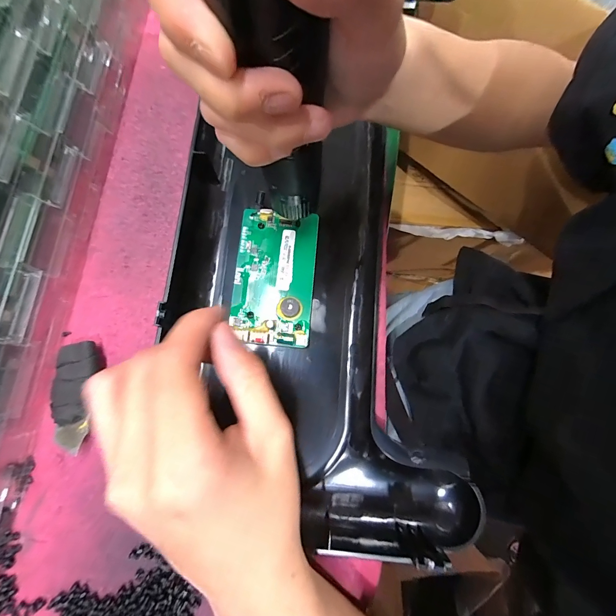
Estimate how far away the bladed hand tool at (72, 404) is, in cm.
22.9
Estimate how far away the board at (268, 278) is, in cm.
24.7
